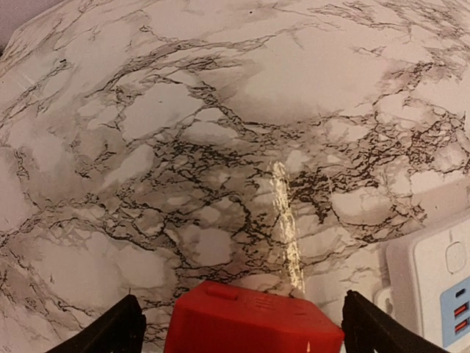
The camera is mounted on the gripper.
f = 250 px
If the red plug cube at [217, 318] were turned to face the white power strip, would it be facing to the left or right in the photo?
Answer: right
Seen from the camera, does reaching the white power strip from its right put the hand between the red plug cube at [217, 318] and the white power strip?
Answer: no
